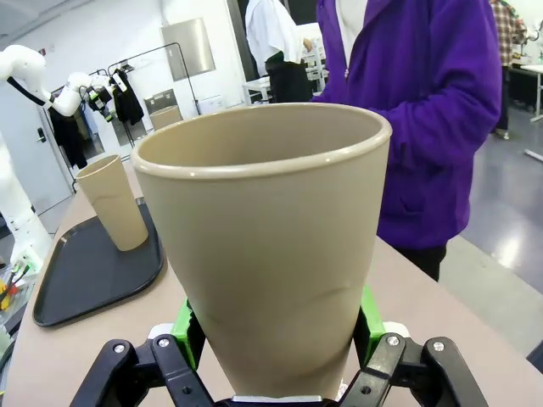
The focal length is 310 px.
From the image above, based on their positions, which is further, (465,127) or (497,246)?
(497,246)

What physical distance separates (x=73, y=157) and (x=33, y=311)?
11.880ft

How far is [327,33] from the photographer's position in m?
0.585

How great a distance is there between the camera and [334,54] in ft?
1.902

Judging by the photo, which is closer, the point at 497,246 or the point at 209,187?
the point at 209,187

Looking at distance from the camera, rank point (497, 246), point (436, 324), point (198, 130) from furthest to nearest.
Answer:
point (497, 246), point (436, 324), point (198, 130)

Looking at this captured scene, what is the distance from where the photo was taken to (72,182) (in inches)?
138.50

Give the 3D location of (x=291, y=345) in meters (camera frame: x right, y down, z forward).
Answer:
(0.005, 0.042, 0.092)

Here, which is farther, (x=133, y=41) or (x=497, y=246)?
(x=133, y=41)

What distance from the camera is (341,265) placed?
7.9 centimetres

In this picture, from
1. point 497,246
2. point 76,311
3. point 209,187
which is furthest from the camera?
point 497,246

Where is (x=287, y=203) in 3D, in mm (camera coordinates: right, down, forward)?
(2, -2, 62)

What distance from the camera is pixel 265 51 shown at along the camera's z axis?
84.56 inches

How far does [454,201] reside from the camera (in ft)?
1.720

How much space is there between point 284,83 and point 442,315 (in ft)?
7.286

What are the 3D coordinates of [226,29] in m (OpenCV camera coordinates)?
(-0.692, -2.544, 3.728)

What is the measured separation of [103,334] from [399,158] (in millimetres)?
519

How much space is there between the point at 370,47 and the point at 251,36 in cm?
215.1

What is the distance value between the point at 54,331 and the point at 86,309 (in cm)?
7.6

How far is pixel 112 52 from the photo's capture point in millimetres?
3185

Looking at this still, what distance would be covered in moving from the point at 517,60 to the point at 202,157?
4011 millimetres

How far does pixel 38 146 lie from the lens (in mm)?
3135

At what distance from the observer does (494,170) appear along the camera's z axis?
2.158 metres
